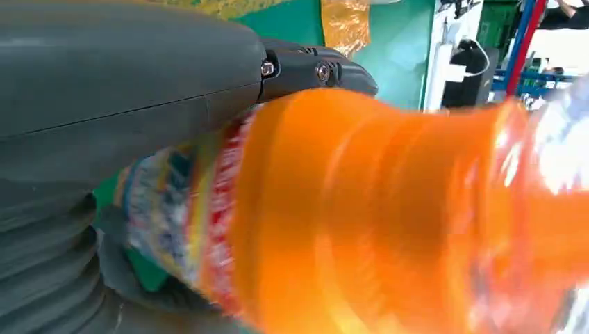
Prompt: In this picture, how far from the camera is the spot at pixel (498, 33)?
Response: 164.9 cm

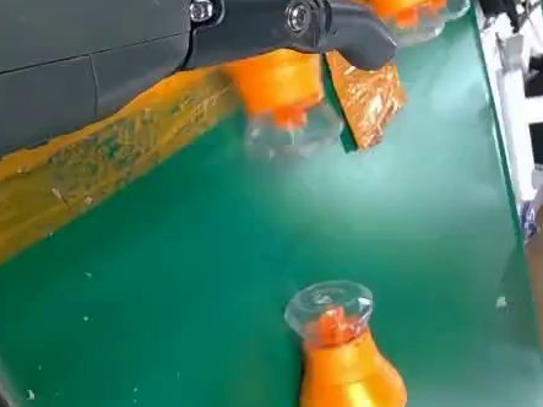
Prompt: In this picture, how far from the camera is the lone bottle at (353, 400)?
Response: 35.4 cm

